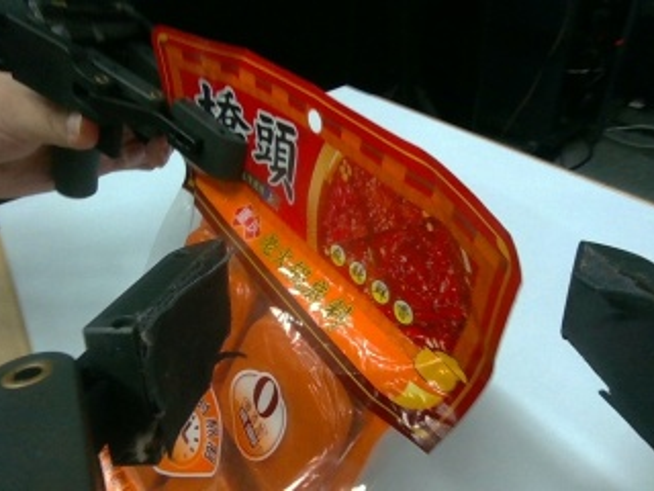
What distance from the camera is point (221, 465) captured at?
20.2 centimetres

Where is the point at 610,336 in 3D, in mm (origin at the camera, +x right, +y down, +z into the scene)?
(51, 16, 77)

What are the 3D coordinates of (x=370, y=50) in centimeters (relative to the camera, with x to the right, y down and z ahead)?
(15.6, -68.3, 154.2)

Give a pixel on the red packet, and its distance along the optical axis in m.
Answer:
(370, 236), 0.164 m

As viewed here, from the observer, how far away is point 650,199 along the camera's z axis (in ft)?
4.619

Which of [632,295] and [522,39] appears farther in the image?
[522,39]

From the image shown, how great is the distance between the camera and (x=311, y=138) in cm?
16.7

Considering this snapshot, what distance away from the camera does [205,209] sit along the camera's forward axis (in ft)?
0.719

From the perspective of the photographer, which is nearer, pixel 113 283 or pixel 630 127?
pixel 113 283

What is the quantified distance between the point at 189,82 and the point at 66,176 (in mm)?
123

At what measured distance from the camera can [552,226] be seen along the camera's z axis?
0.393 meters

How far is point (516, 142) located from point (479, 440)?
1559 millimetres

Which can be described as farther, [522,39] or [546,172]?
[522,39]

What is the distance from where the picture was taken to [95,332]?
6.5cm

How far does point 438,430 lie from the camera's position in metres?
0.153

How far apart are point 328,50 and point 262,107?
1.373m

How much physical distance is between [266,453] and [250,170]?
12.4 cm

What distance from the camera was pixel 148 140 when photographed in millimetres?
257
